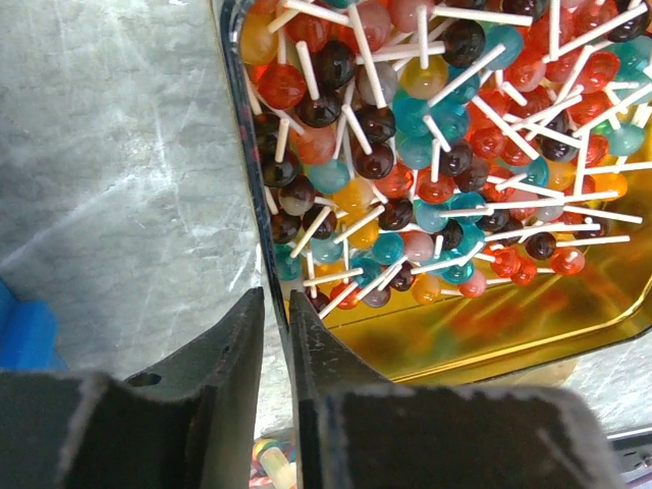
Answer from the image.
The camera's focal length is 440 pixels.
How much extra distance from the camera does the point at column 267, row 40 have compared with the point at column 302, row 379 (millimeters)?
Roughly 49 millimetres farther from the camera.
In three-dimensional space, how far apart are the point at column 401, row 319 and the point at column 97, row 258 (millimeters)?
The distance is about 148 millimetres.
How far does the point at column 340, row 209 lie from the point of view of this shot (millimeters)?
I'd say 173 millimetres.
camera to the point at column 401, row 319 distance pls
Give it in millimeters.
I'd say 229 millimetres.
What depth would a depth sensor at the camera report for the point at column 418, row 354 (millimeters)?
Roughly 214 millimetres from the viewpoint.
